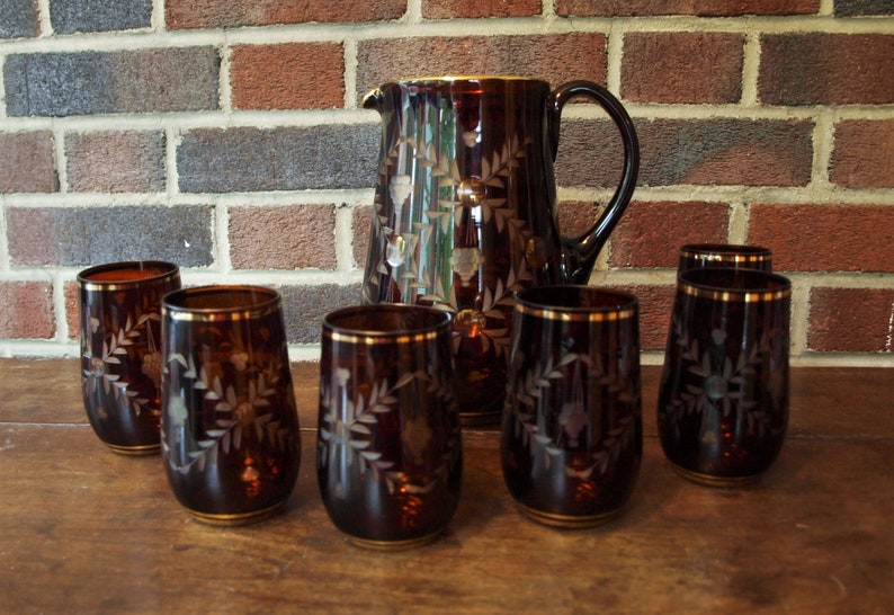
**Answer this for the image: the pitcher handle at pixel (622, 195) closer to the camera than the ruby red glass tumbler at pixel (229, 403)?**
No.

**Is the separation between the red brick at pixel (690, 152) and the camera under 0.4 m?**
No.

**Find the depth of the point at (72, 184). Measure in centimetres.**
Estimated at 95.4 cm.

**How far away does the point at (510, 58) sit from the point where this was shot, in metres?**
Around 0.880 m.

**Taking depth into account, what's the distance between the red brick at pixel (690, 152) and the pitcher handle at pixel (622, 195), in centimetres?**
About 18.0 cm apart.

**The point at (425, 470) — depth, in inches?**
The point at (425, 470) sits about 23.1 in away.

